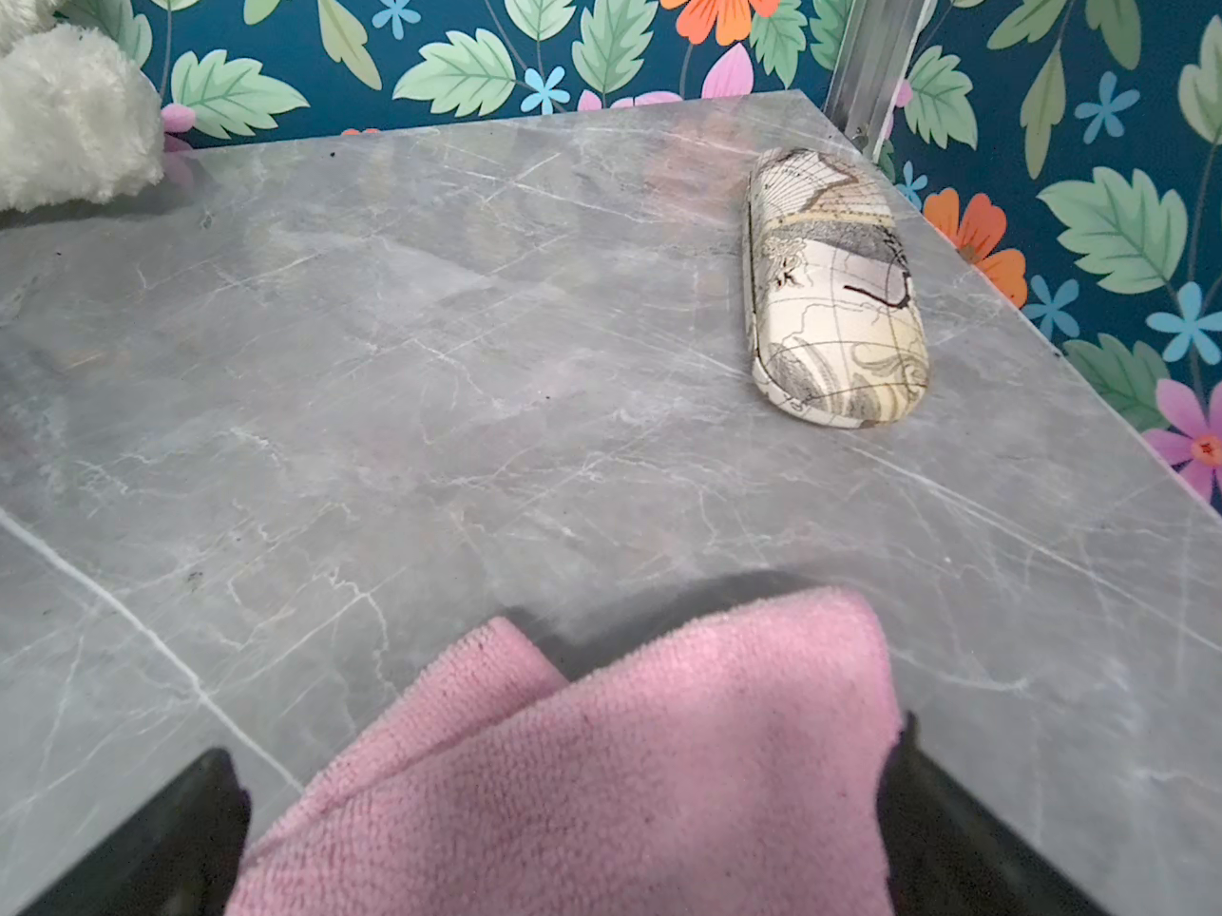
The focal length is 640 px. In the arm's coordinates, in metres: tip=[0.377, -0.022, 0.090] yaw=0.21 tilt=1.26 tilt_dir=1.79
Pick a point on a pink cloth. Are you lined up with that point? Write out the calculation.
Pink cloth: at (615, 834)
Going straight down, the gripper lands at: (546, 865)
Error right in the picture ≈ 0.013 m
Error up in the picture ≈ 0.005 m
Picture right, in the arm's axes = (cos(yaw), sin(yaw)) = (cos(0.21), sin(0.21)) = (0.978, 0.208)
Picture up, in the arm's axes = (-sin(yaw), cos(yaw)) = (-0.208, 0.978)
Move = error right × picture right + error up × picture up = 0.013 × (0.978, 0.208) + 0.005 × (-0.208, 0.978) = (0.012, 0.008) m
Goal = tip + move = (0.377, -0.022) + (0.012, 0.008) = (0.389, -0.014) m
Distance to move = √(0.012² + 0.008²) = 0.014 m
Lined up (within 0.02 m)? 0.014 < 0.02, so yes
